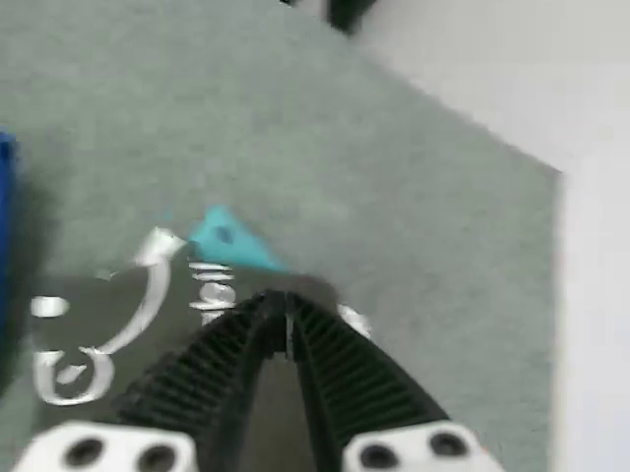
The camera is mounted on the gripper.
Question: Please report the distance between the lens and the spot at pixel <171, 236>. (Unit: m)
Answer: approx. 0.293 m

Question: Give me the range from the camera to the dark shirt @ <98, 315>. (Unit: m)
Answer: approx. 0.228 m

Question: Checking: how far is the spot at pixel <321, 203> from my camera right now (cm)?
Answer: approx. 35.5 cm

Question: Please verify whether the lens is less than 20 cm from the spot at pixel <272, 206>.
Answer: no

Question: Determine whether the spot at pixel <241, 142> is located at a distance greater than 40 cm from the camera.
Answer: no

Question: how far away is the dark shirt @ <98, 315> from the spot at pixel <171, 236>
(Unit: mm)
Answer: approx. 78 mm

